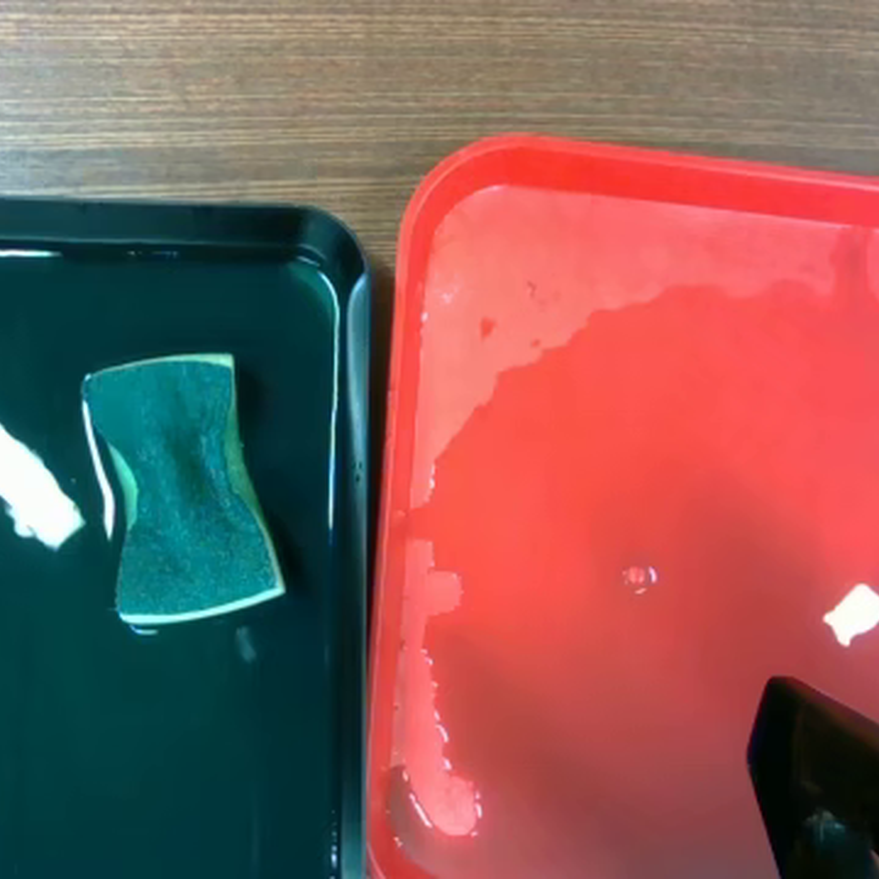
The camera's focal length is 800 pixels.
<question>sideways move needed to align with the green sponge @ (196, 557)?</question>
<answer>55 millimetres left</answer>
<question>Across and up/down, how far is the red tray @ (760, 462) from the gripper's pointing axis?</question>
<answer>161 millimetres right and 75 millimetres down</answer>
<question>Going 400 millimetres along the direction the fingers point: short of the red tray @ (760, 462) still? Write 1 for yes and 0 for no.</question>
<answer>0</answer>
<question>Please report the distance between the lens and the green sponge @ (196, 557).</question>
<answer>269 millimetres</answer>
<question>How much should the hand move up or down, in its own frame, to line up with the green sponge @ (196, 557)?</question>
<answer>81 millimetres down</answer>
